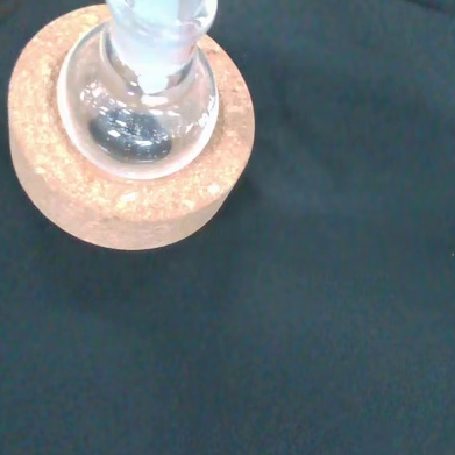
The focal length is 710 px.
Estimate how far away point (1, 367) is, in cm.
21.7
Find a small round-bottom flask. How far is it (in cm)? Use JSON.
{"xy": [136, 82], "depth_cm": 20.4}
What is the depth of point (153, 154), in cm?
21.9
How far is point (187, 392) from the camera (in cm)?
23.1
